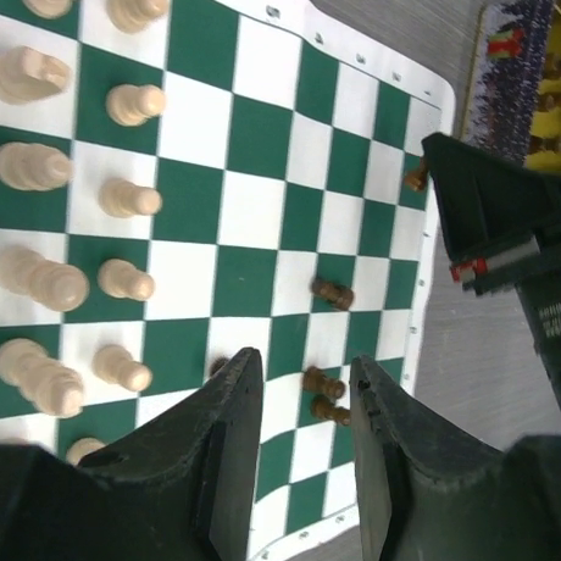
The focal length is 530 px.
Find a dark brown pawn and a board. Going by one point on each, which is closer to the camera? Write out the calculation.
Dark brown pawn: pixel (335, 293), depth ≈ 32.1 cm
Board: pixel (275, 155), depth ≈ 28.1 cm
Comparison: 28.1 < 32.1
Closer to the camera: board
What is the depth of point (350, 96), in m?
0.314
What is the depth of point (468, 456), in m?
0.072
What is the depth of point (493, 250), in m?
0.274
